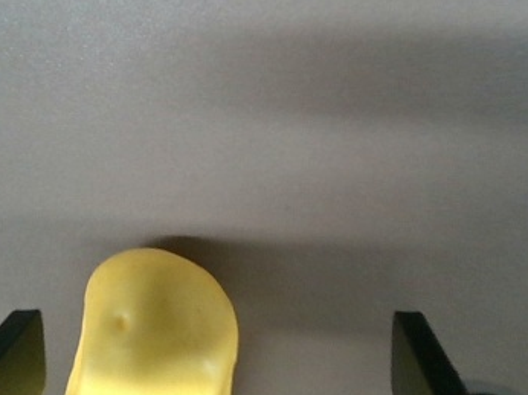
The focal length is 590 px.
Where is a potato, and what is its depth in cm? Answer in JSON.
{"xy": [145, 371], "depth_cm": 16.8}
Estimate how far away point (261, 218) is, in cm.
20.9
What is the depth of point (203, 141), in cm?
20.6
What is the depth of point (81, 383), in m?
0.17
